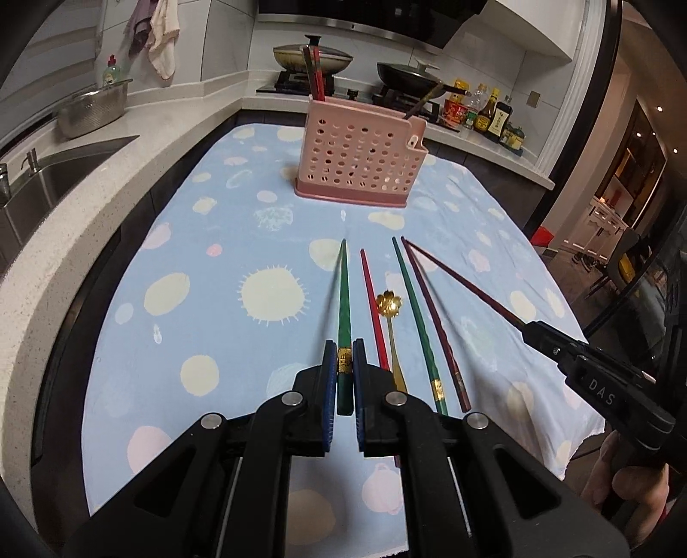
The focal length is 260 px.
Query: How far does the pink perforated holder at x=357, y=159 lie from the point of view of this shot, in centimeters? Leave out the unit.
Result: 34.0
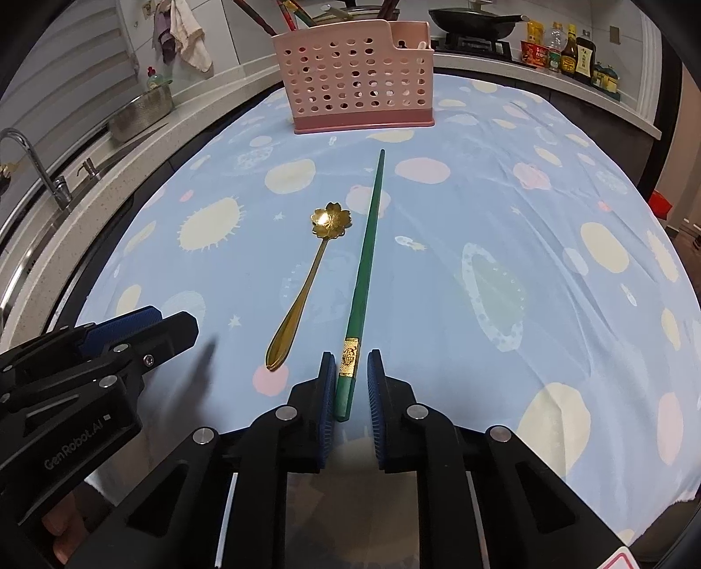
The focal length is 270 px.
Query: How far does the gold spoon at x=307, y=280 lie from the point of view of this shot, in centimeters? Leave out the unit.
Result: 16.0
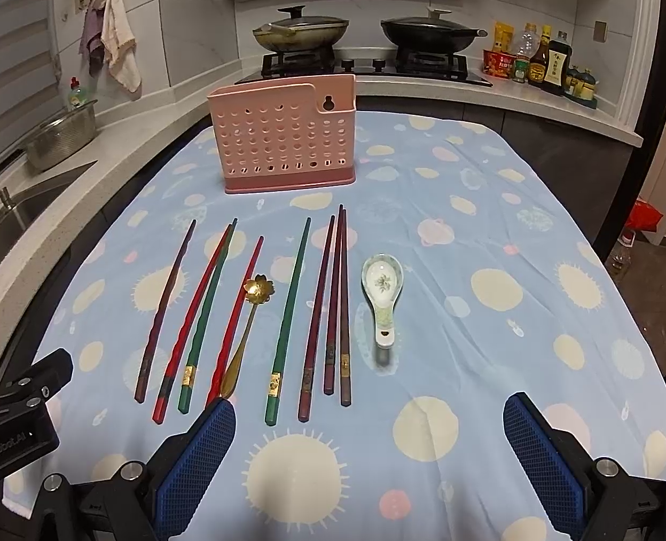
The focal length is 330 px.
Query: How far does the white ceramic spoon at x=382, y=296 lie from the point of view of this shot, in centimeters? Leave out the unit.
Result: 28.4
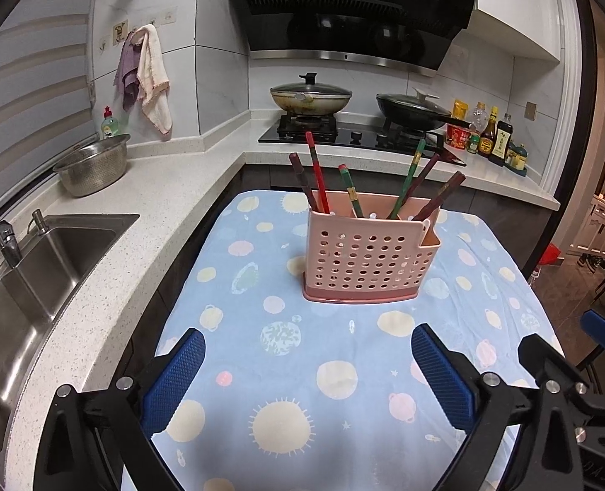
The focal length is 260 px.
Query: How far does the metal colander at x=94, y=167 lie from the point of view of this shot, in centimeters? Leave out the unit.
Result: 48.5
